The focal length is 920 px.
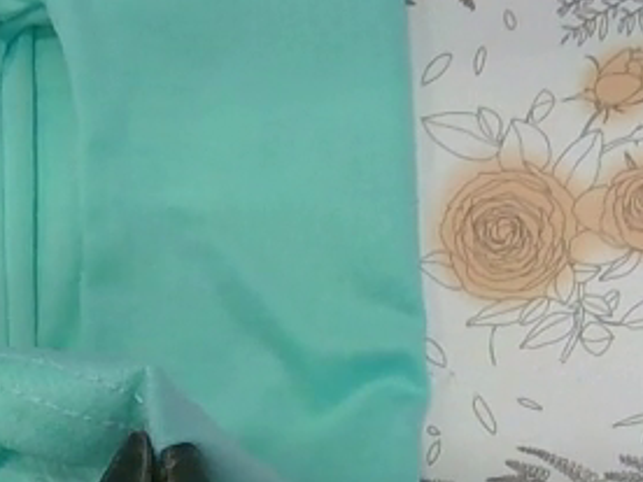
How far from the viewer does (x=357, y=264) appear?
0.984ft

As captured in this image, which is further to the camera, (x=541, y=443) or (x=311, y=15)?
(x=311, y=15)

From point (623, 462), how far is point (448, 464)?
5.0 centimetres

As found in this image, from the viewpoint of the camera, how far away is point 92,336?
306 mm

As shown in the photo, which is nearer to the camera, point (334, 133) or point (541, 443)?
point (541, 443)

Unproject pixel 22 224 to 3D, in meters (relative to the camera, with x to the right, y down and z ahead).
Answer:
(-0.107, -0.006, 0.319)

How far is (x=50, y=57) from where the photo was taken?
329 millimetres

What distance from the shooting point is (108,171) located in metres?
0.316

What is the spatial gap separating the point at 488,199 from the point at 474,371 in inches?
2.13

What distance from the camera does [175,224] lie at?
30.8 cm

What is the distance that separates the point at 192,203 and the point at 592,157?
0.125 meters

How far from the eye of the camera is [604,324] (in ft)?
0.954

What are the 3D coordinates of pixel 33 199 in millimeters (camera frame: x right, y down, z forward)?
(-103, -16, 320)

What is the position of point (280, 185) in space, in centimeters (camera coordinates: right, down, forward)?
(-1.4, -1.8, 30.7)

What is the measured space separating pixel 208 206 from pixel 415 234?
0.223ft

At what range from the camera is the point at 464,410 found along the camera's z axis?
0.293 metres

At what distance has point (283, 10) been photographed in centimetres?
31.9

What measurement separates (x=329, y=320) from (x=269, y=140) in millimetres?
64

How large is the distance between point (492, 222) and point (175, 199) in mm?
102

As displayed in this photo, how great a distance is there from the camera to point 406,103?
0.309 m

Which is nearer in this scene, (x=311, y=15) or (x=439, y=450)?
(x=439, y=450)
